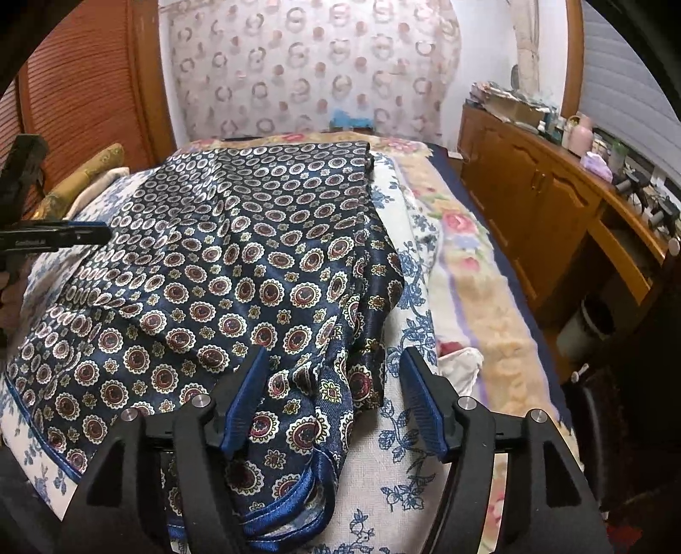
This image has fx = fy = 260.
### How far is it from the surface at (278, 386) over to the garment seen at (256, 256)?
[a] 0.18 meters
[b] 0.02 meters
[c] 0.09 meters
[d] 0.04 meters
c

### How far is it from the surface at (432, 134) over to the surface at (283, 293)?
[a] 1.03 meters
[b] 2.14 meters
b

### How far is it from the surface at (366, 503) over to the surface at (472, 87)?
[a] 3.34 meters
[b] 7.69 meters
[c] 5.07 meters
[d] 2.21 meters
d

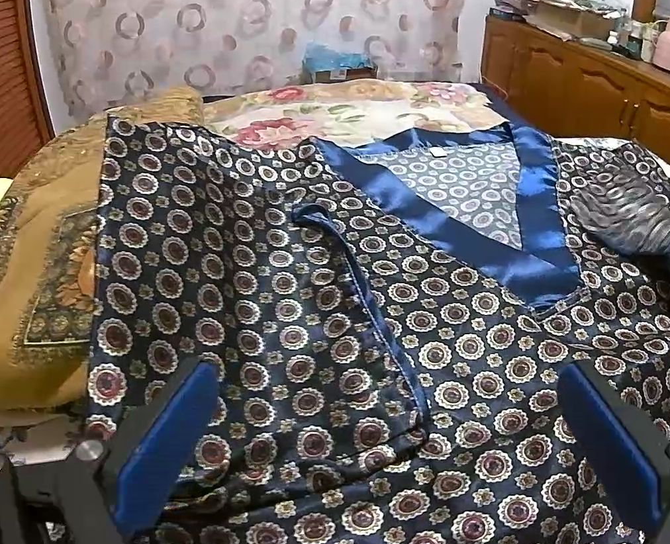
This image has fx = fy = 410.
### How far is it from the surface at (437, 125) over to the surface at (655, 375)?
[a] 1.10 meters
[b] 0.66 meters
a

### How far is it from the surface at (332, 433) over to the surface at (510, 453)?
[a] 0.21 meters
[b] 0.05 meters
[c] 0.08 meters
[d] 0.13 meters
c

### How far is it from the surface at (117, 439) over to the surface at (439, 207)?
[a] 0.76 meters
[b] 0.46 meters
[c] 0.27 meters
c

